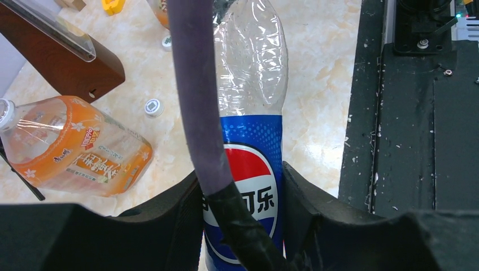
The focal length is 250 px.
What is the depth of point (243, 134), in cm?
10.4
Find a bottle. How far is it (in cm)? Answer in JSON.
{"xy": [74, 152], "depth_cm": 26.0}
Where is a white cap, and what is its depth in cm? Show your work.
Location: (153, 106)
Endpoints: (144, 108), (163, 108)
Size in pixels = 163 − 144 = 19 px
True size ≈ 3.1 cm
Depth = focal length × true size / size in pixels = 250 × 3.1 / 19 = 40.8 cm
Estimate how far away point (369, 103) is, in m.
0.34
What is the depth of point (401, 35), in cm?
35.6
